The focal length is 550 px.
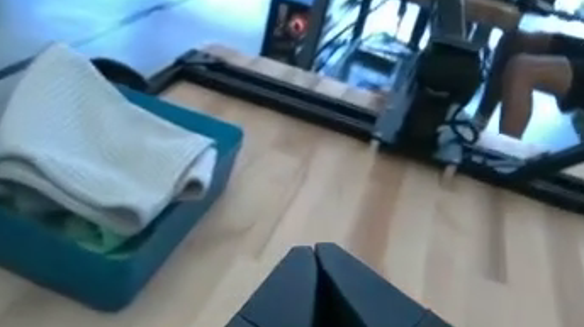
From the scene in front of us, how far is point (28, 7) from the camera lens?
3.224 metres

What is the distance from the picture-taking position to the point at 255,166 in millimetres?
667

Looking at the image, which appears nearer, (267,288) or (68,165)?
(267,288)

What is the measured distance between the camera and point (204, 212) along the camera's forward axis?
1.842ft

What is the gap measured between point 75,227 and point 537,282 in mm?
471

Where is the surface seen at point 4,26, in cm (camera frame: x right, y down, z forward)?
(-160.2, -76.4, 296.1)

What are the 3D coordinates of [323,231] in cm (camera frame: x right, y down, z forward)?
(3.2, 7.2, 58.7)

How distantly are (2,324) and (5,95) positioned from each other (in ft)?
7.380

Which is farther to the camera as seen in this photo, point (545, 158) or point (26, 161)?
point (545, 158)

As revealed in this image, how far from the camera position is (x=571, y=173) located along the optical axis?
83.5 cm

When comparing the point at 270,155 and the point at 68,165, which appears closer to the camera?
the point at 68,165

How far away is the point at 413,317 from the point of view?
0.074 m

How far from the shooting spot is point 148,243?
0.425m

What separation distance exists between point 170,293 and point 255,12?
144.87 inches

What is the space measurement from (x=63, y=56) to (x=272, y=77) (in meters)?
0.391

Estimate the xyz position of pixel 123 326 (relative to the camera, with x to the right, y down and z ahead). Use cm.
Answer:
(-13.4, 12.8, 42.3)

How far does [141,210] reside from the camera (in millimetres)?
419

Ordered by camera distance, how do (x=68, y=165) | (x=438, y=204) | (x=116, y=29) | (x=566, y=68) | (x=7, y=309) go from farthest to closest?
(x=116, y=29), (x=566, y=68), (x=438, y=204), (x=68, y=165), (x=7, y=309)

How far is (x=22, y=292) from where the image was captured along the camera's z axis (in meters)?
0.426

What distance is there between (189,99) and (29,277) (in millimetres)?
399

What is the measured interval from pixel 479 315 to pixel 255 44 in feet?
10.352

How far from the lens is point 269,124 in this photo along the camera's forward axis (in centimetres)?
76.7

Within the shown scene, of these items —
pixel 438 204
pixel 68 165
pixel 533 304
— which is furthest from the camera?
pixel 438 204
